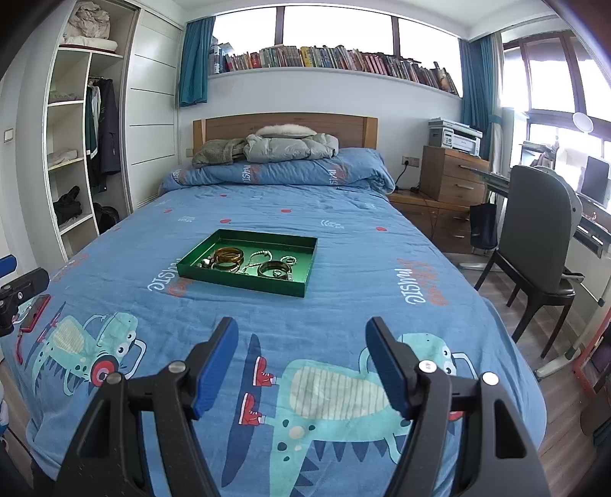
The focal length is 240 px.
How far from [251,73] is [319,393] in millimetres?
2167

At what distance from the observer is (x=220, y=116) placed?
168.2 cm

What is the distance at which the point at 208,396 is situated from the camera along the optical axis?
0.071 m

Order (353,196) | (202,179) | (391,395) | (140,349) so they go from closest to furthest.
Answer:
1. (391,395)
2. (140,349)
3. (353,196)
4. (202,179)

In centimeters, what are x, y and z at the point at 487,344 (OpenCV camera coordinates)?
(34.7, 16.3, 31.5)

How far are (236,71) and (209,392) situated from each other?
7.324 ft

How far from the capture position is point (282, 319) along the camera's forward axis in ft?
1.305

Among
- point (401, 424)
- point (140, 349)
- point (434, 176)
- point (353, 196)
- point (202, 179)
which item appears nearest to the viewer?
point (401, 424)

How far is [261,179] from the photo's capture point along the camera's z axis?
138.9cm

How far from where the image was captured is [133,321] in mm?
358

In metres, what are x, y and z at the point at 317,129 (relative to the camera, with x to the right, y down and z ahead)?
(0.125, -1.021, 1.676)

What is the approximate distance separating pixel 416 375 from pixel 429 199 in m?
1.856

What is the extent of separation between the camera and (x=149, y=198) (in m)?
1.554

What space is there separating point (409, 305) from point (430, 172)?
5.487 ft

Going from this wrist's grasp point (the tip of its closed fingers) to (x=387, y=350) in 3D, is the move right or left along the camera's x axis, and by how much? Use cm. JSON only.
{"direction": "right", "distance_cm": 3.4}

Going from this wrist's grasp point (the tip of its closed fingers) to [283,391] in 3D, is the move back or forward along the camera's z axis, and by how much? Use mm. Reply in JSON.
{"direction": "forward", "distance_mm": 149}

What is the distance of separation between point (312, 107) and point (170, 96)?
1288 millimetres

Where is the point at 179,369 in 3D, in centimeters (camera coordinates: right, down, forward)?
(-4.5, 4.1, 7.0)

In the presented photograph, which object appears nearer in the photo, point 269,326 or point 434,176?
point 269,326

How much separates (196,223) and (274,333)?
608 mm

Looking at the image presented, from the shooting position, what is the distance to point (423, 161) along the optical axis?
1737 mm

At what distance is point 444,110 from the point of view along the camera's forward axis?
1.516 metres

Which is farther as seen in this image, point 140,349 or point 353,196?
point 353,196

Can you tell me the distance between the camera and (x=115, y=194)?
51.09 inches

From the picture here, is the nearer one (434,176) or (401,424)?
(401,424)

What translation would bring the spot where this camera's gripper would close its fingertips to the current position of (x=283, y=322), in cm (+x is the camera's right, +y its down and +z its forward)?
(-3.2, 7.5, 26.1)

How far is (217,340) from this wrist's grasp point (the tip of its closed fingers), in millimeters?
52
